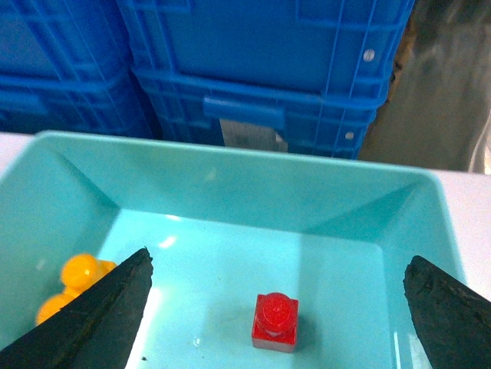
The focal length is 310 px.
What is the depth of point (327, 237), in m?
0.303
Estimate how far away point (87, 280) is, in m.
0.231
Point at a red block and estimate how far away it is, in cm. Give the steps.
Position in the image: (275, 321)
Edges: (254, 318), (297, 325)
Apparent span = √((297 - 254)² + (325 - 318)²) = 44 px
Actual span ≈ 3.1 cm
Depth = focal length · actual span / apparent span = 310 · 3.1 / 44 = 21.8 cm
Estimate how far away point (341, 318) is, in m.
0.261
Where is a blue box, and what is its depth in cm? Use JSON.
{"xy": [268, 54], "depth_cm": 33.7}
